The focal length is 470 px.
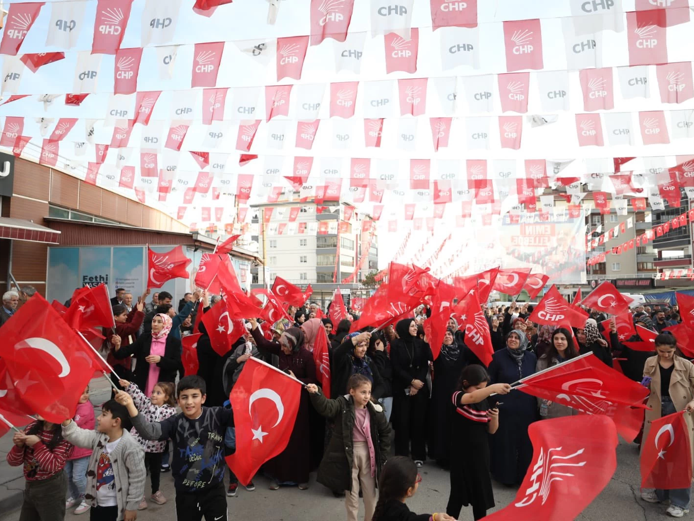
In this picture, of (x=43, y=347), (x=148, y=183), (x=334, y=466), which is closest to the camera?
(x=43, y=347)

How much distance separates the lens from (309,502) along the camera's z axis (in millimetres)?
4981

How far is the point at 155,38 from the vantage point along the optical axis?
635cm

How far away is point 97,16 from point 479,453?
7335mm

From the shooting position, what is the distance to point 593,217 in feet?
211

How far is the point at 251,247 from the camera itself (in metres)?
34.0

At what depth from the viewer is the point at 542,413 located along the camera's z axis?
5.52 metres

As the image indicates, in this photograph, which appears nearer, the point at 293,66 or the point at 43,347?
the point at 43,347

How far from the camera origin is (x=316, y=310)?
13.4 m

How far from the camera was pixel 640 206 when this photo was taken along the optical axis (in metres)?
16.5

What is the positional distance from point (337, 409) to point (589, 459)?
2.09 metres

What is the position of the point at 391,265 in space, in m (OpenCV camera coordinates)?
(0.66, 0.07, 6.91)

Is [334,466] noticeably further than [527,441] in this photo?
No

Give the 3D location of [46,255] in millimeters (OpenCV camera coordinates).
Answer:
(-9902, -154, 15777)

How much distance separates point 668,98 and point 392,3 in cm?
517

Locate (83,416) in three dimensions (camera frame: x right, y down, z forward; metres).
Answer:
(-2.50, 1.48, 4.54)

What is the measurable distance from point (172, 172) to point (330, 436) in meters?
11.2

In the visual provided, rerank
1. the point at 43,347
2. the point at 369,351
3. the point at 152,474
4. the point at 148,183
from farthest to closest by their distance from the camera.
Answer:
1. the point at 148,183
2. the point at 369,351
3. the point at 152,474
4. the point at 43,347

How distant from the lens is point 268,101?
9.26 meters

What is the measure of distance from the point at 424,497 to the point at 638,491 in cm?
243

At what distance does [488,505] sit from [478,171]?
413 inches

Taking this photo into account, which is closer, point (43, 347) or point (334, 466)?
point (43, 347)

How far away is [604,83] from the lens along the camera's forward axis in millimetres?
7921
